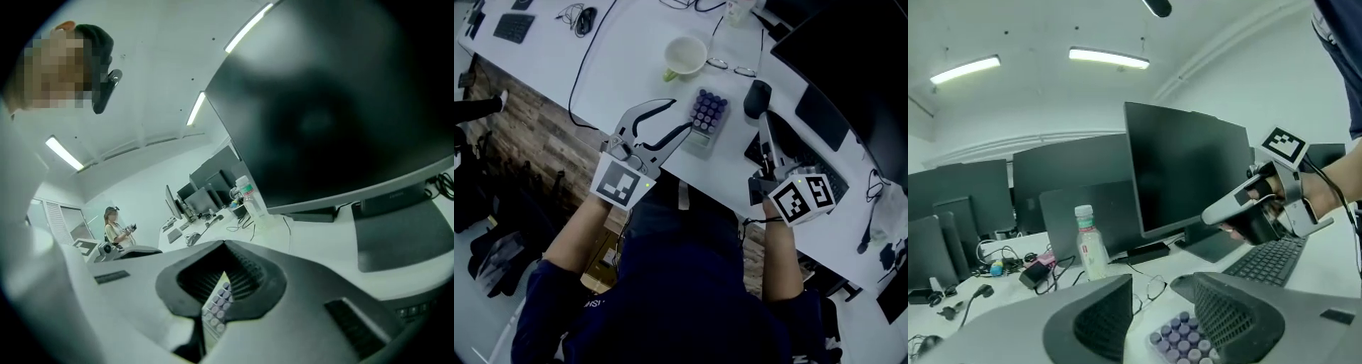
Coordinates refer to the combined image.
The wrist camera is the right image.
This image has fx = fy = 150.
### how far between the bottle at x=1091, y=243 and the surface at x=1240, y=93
104.0 inches

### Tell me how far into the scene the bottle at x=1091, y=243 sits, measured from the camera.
13.5 inches

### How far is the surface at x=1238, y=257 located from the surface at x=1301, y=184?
11.9 inches

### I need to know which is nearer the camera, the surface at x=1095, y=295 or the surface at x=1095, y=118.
The surface at x=1095, y=295

